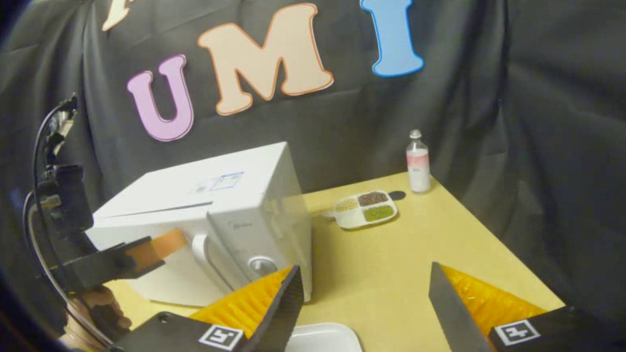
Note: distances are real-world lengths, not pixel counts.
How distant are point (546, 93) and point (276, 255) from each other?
817 millimetres

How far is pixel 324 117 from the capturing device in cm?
73.4

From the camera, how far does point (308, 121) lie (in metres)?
0.74

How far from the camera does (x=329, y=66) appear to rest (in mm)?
665

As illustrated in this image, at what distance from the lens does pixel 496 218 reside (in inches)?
31.05

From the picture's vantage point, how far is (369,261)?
472mm

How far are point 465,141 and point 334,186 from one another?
18.62 inches

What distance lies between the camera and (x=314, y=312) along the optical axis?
0.39 metres

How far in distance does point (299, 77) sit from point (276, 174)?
0.41m

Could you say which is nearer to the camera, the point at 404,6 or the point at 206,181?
the point at 206,181

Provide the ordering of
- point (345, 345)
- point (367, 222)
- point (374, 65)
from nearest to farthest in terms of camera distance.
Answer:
point (345, 345) → point (367, 222) → point (374, 65)

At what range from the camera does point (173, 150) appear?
788mm

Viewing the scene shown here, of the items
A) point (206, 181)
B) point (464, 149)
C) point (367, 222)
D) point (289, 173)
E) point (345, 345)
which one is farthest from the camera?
point (464, 149)

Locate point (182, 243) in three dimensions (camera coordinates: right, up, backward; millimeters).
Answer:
(-187, -106, -320)

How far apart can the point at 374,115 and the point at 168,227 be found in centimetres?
63.2

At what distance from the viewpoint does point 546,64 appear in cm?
43.1

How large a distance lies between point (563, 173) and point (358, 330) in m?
0.73

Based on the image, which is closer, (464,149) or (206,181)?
(206,181)

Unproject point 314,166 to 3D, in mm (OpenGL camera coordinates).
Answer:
(5, 32, -803)

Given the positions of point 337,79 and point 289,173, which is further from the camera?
point 337,79

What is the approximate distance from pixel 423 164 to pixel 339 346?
1.694ft

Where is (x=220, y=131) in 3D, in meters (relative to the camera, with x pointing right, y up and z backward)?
(-0.293, 0.151, -0.760)

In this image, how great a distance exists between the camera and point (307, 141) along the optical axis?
0.77 metres
